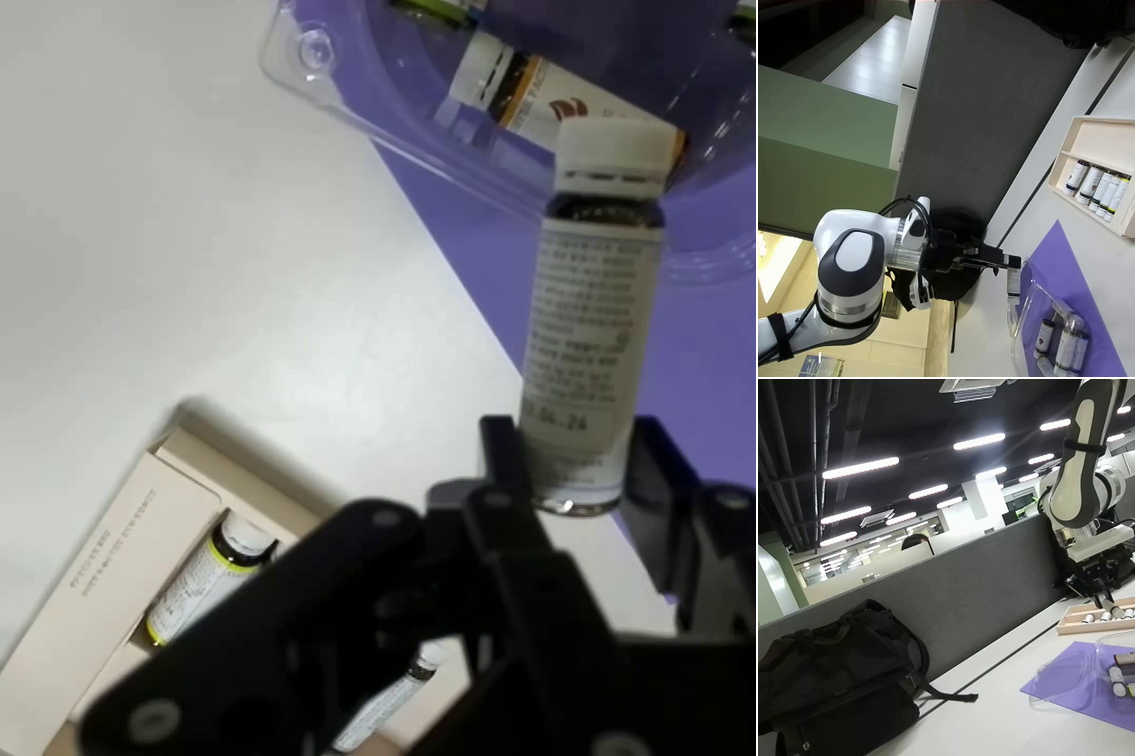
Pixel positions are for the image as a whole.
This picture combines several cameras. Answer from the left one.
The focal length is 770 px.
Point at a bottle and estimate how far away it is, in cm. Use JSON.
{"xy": [592, 304], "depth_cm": 14.7}
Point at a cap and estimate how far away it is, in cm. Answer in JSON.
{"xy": [613, 154], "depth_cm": 14.3}
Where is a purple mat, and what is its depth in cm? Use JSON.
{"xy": [724, 387], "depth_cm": 30.1}
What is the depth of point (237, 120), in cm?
27.1
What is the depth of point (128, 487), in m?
0.298
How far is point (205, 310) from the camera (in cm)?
29.8
